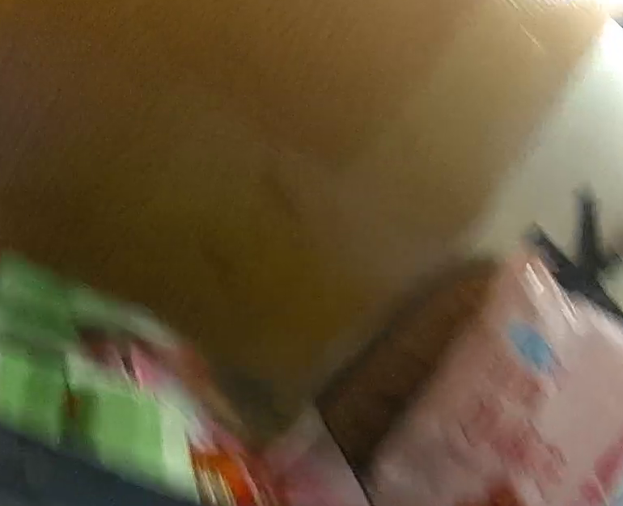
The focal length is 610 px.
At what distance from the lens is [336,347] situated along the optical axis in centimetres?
38.9

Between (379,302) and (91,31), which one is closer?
(91,31)

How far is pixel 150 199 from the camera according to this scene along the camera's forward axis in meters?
0.300

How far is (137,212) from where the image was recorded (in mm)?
301

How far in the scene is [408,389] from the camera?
400 mm

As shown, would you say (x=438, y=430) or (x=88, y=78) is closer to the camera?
(x=88, y=78)

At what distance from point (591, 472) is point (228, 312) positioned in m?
0.284

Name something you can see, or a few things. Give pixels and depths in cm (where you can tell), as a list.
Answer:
- pink snack bag (513, 419): 35.8 cm
- dark mesh basket (19, 490)
- white wall (611, 119): 38.2 cm

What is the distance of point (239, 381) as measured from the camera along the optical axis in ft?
1.071

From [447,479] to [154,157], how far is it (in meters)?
0.261

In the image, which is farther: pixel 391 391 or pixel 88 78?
pixel 391 391

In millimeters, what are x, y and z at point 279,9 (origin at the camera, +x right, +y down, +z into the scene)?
(-13, -117, 269)

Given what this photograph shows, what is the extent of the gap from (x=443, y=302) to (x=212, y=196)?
17.4 centimetres

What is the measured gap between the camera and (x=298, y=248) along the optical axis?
0.336 meters

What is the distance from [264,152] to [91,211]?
9.2 centimetres

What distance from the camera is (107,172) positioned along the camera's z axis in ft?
0.939

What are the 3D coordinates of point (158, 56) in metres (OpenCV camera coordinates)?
(-0.068, -0.094, 0.265)

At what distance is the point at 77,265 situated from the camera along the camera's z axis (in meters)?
0.307
